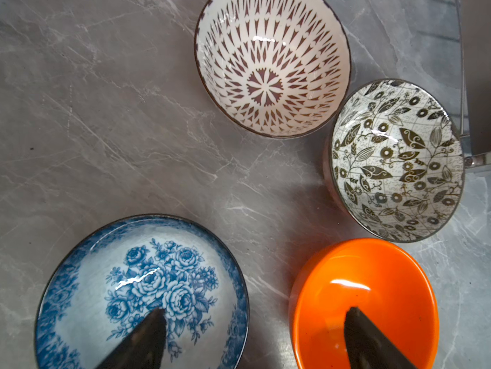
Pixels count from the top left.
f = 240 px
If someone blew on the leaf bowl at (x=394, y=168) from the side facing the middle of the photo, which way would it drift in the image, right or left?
right
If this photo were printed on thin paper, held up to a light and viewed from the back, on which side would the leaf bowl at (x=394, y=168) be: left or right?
left
